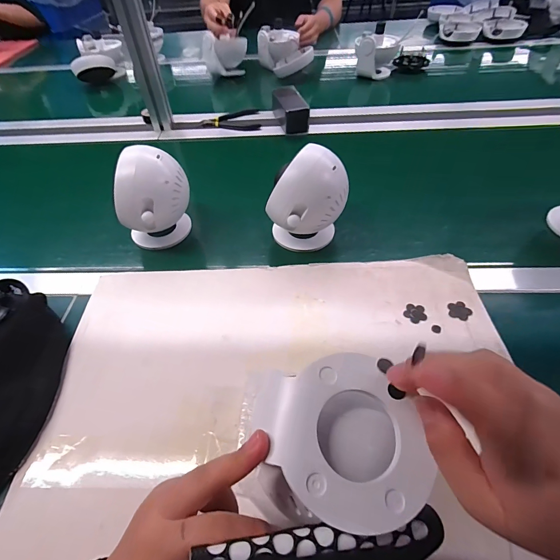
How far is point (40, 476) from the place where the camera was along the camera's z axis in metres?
0.289

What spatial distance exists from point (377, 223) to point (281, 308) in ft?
0.742

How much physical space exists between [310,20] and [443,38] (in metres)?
0.427

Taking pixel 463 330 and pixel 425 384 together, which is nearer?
pixel 425 384

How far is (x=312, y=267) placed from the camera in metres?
0.452

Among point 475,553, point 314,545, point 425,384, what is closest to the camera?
point 425,384

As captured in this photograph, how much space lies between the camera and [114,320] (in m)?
0.399

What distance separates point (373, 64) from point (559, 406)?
38.25 inches

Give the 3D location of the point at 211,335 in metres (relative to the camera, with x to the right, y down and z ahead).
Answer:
(-0.080, 0.065, 0.381)

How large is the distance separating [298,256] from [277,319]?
125mm

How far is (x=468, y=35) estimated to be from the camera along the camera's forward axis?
105.9 cm

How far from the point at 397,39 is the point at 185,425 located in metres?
1.065

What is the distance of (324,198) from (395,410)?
283 mm

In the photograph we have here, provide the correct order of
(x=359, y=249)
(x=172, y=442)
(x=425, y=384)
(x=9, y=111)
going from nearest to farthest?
(x=425, y=384)
(x=172, y=442)
(x=359, y=249)
(x=9, y=111)

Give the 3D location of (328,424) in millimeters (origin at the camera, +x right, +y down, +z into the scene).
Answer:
(29, 89, 203)

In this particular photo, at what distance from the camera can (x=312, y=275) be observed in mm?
441

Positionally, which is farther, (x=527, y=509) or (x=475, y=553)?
(x=475, y=553)

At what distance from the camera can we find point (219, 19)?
34.57 inches

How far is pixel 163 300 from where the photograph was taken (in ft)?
1.377

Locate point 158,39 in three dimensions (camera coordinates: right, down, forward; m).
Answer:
(-0.384, -0.756, 1.049)

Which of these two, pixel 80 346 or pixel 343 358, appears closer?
pixel 343 358

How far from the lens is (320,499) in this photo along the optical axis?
0.561 ft

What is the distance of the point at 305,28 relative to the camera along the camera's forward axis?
109.2 cm
